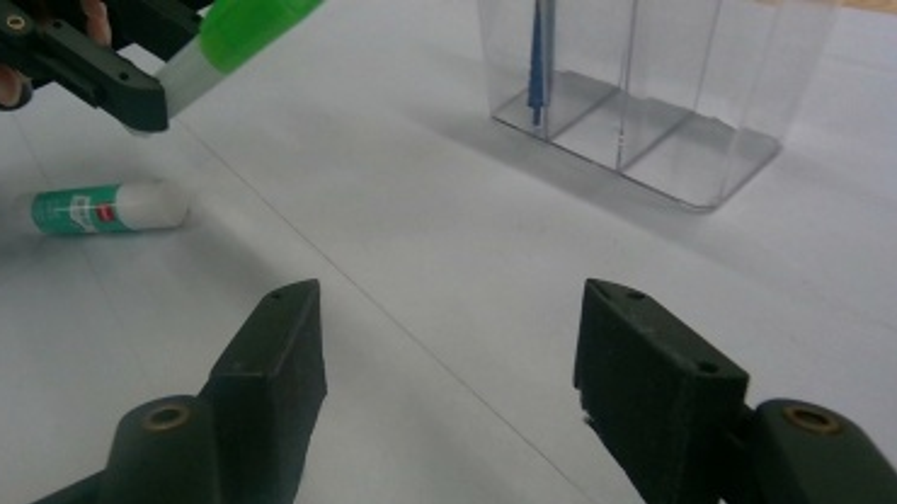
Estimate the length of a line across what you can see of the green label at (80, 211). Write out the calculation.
Actual size ≈ 2.2 cm
Edge pixels: (79, 189), (81, 230)
Size in pixels = √((81 - 79)² + (230 - 189)²) = 41 px
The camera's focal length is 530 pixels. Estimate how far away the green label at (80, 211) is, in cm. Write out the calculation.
Depth = focal length × actual size / size in pixels = 530 × 2.2 / 41 = 28.4 cm
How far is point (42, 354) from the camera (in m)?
0.245
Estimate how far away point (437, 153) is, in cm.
27.6
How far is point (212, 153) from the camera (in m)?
0.325
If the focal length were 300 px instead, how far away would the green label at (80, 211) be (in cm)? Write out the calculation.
Depth = focal length × actual size / size in pixels = 300 × 2.2 / 41 = 16.1 cm
